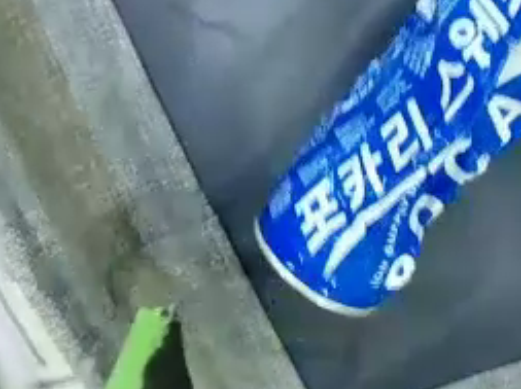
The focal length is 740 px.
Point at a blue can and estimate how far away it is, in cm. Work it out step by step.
Position in the image: (439, 108)
Opposite edges: (371, 64), (494, 158)
Apparent size = sqrt((494 - 371)**2 + (158 - 64)**2) = 155 px
True size ~ 4.7 cm
Depth = focal length * true size / apparent size = 740 * 4.7 / 155 = 22.4 cm
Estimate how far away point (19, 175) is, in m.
0.194
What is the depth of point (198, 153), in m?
0.258
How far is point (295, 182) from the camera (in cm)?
22.6
